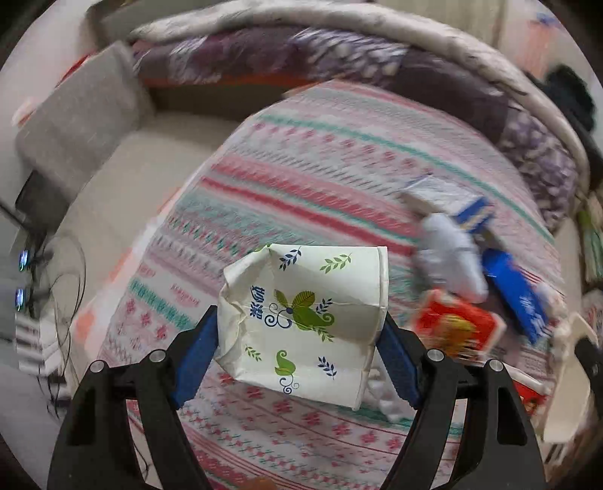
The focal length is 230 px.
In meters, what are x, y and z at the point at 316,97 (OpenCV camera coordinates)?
(0.036, -0.280, 0.359)

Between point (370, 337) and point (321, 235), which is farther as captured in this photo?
point (321, 235)

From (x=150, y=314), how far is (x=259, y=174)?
0.22 metres

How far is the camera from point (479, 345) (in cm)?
14.7

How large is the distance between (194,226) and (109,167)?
1003 mm

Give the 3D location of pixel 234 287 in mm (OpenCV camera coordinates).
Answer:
(-29, 18, 105)

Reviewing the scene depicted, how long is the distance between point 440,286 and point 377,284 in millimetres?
132

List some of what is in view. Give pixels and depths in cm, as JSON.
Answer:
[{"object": "flattened paper cup", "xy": [302, 320], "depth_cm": 10.3}, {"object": "patterned tablecloth", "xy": [324, 158], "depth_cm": 28.8}]

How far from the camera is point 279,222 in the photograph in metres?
0.25

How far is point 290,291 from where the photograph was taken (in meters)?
0.10

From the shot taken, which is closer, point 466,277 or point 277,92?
point 466,277

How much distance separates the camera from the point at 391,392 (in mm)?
172

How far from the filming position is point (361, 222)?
0.808ft

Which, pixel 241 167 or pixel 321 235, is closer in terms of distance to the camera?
pixel 321 235

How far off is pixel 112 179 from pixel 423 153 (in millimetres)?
1101

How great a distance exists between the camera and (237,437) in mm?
162

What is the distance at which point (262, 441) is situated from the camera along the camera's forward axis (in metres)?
0.16

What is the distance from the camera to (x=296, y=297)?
0.337 ft
